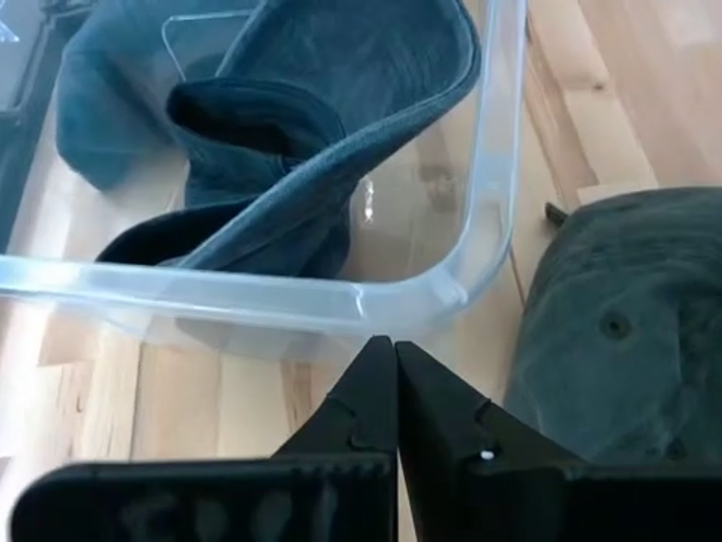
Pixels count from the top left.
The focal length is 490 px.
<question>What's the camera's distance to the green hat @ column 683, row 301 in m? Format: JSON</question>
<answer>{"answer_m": 0.172}</answer>
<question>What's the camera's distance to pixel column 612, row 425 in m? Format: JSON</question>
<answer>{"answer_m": 0.168}</answer>
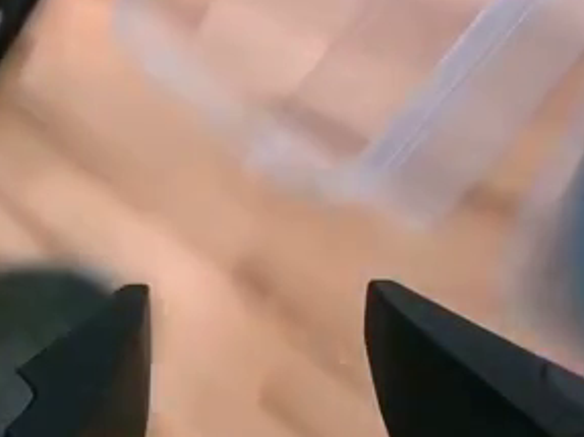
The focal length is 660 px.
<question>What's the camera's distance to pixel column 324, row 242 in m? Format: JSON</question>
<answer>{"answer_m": 0.418}</answer>
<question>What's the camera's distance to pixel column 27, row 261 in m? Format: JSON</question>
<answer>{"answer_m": 0.521}</answer>
